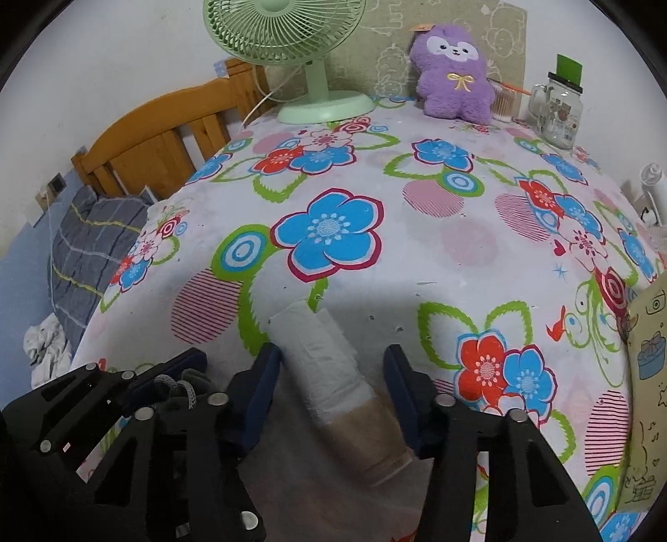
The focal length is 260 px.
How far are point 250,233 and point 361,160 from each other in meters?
0.141

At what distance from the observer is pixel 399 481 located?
0.089m

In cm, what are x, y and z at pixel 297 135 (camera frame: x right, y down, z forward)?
(-4.8, -21.0, 31.3)

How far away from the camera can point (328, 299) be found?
0.151 m

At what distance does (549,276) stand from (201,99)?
70.2 centimetres

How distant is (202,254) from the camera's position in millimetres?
191

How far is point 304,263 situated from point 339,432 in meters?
0.109

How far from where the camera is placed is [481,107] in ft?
0.937

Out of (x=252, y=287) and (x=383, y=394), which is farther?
(x=252, y=287)

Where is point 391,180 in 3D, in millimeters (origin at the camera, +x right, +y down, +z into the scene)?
(55, -97, 217)

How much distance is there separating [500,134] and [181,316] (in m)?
0.468

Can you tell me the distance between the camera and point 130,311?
0.167m

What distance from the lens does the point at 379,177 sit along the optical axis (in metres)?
0.222

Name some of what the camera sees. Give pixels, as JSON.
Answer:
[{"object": "green desk fan", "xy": [288, 42]}, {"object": "purple plush toy", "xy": [455, 75]}, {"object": "glass jar", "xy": [559, 113]}]

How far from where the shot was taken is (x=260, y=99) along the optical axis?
43.2cm

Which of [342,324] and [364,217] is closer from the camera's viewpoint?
[342,324]

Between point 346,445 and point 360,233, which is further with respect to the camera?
point 360,233

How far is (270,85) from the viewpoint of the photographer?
43.6 centimetres
